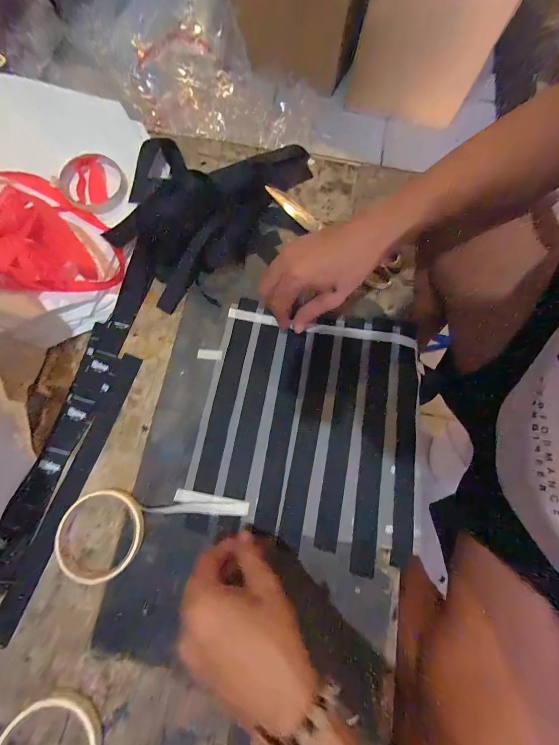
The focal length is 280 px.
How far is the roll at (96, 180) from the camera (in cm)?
38.5
